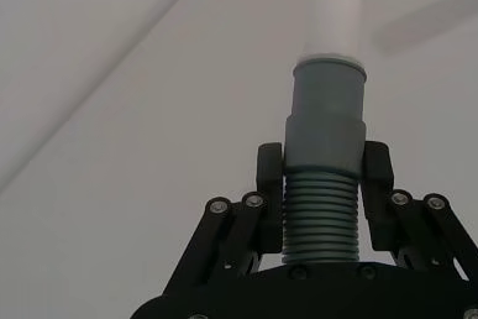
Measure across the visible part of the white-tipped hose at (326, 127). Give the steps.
Real size ≈ 2.7 cm
Edges: (286, 126), (365, 128)
Apparent size = √((365 - 286)² + (128 - 126)²) = 79 px
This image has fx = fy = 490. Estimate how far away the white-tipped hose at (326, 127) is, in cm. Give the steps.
Depth = focal length × real size / apparent size = 490 × 2.7 / 79 = 16.7 cm
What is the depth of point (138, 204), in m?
0.33
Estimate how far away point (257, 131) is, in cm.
34.8
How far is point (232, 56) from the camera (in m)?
0.40
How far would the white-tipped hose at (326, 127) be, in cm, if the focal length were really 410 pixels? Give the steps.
Depth = focal length × real size / apparent size = 410 × 2.7 / 79 = 14.0 cm
